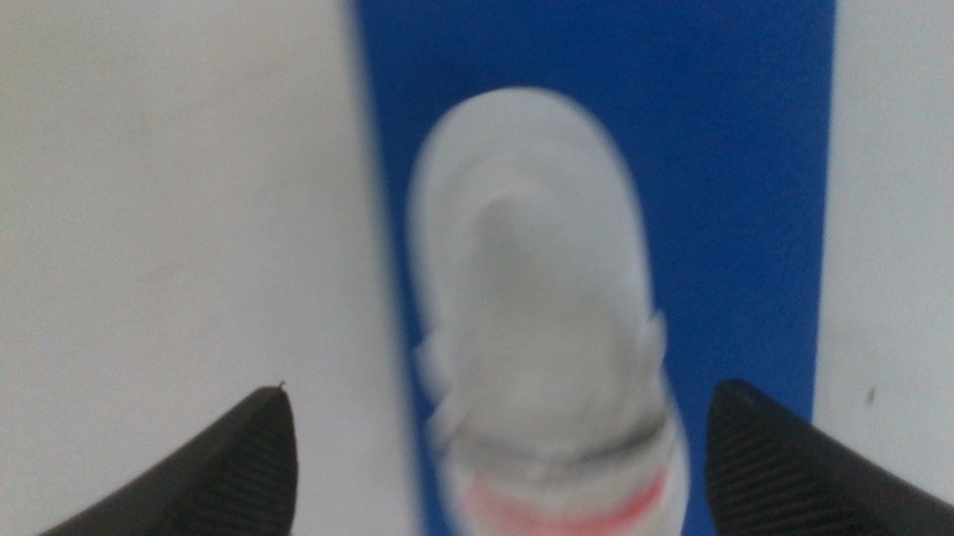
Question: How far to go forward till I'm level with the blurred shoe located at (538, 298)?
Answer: 4.3 centimetres

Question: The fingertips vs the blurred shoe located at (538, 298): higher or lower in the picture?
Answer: lower

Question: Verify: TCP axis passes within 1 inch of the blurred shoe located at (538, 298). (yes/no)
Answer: yes

